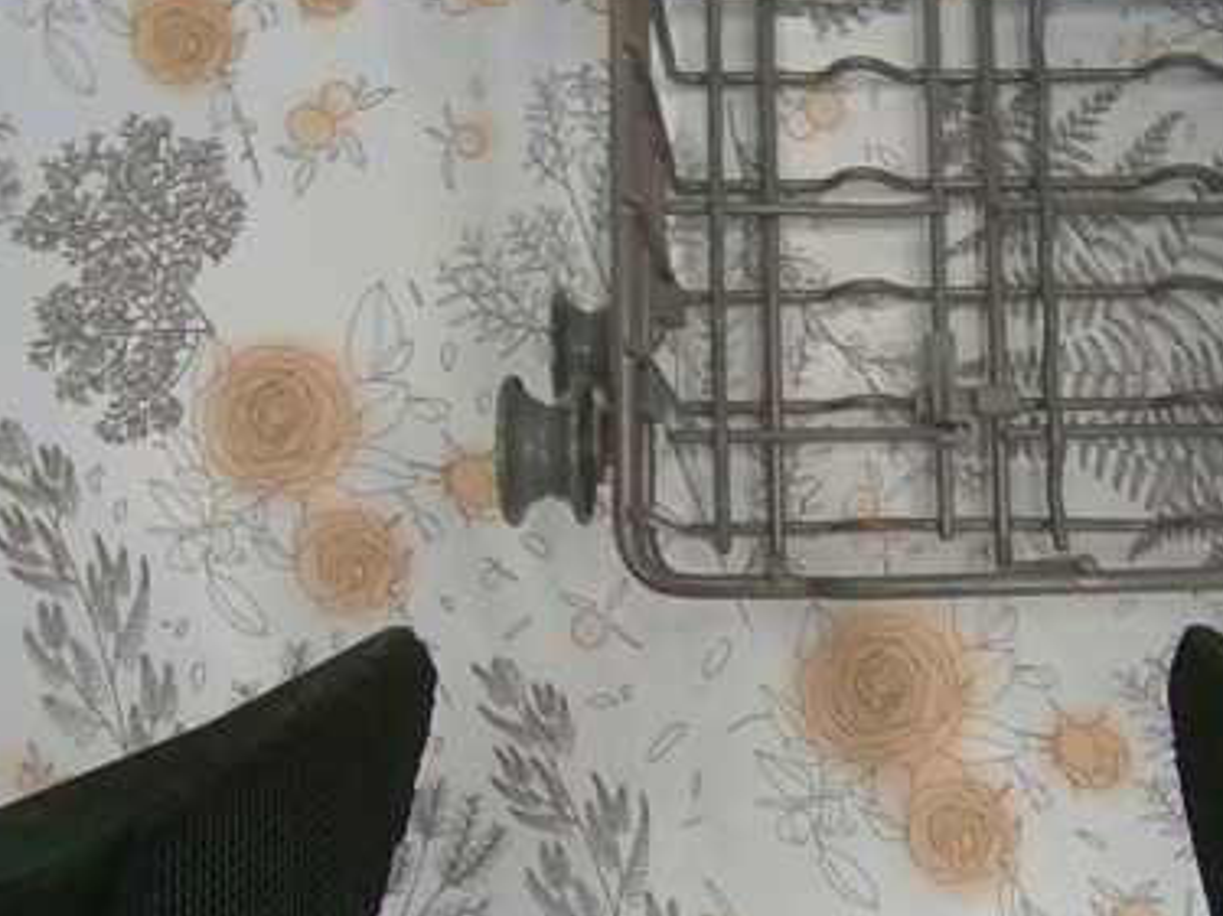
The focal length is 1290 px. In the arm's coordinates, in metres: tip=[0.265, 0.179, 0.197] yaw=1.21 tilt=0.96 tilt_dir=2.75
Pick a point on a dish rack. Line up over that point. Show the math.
Dish rack: pixel (1107, 223)
Spot straight below the gripper: (779, 624)
Error right in the picture ≈ 0.085 m
Error up in the picture ≈ 0.105 m
Picture right, in the arm's axes = (cos(yaw), sin(yaw)) = (cos(1.21), sin(1.21)) = (0.353, 0.936)
Picture up, in the arm's axes = (-sin(yaw), cos(yaw)) = (-0.936, 0.353)
Move = error right × picture right + error up × picture up = 0.085 × (0.353, 0.936) + 0.105 × (-0.936, 0.353) = (-0.068, 0.117) m
New position = tip + move = (0.265, 0.179) + (-0.068, 0.117) = (0.197, 0.296) m
Length of the move = √((-0.068)² + 0.117²) = 0.135 m
Lined up already (within 0.02 m)? 0.135 ≥ 0.02, so no
